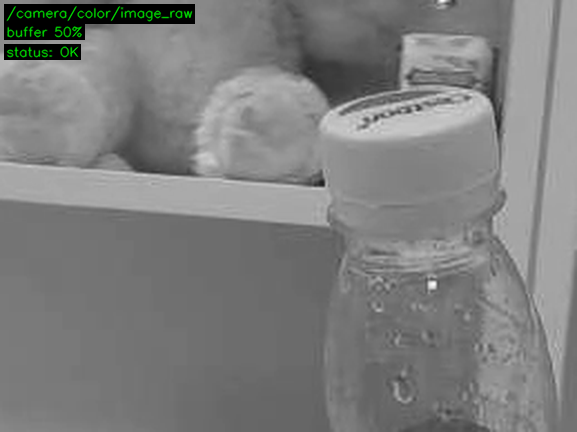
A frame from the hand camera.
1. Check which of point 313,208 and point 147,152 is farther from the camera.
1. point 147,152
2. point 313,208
1. point 147,152
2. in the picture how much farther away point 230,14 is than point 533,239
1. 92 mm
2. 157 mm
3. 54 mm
2. 157 mm
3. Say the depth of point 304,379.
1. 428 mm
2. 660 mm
2. 660 mm
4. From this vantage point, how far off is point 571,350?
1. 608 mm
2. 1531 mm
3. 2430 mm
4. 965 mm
1. 608 mm
